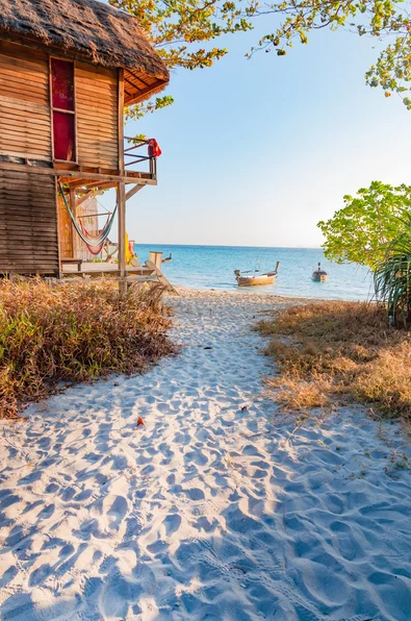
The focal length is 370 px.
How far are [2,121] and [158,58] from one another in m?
4.32

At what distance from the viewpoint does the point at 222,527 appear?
2.27 metres

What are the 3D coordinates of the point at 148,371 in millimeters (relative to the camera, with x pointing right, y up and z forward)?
(-784, -834, 5036)

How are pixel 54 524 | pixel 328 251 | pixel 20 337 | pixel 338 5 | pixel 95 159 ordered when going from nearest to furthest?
1. pixel 54 524
2. pixel 20 337
3. pixel 338 5
4. pixel 95 159
5. pixel 328 251

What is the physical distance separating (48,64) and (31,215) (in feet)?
11.1

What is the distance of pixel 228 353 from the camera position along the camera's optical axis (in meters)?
5.91

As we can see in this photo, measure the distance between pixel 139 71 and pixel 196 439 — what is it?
951cm

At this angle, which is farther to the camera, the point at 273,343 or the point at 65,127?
the point at 65,127

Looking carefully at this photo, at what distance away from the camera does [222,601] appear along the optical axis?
5.84 ft

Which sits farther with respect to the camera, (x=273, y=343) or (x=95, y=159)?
(x=95, y=159)

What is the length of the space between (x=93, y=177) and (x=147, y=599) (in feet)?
29.8

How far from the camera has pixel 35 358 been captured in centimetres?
438

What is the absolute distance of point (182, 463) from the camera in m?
2.97

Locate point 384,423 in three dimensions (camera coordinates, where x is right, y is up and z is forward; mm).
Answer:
(1634, -1031, 3353)

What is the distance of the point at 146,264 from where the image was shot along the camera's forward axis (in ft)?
40.6

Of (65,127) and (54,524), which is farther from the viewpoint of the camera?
(65,127)

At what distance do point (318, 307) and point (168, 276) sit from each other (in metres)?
27.3

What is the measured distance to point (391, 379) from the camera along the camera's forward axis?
389cm

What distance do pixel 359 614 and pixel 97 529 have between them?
59.1 inches

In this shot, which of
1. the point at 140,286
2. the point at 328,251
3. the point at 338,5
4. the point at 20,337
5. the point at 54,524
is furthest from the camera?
the point at 328,251

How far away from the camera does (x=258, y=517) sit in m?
2.32

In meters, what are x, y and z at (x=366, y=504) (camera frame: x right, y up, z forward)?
(1.04, -1.25, 2.37)

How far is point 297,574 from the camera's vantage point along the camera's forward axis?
190cm
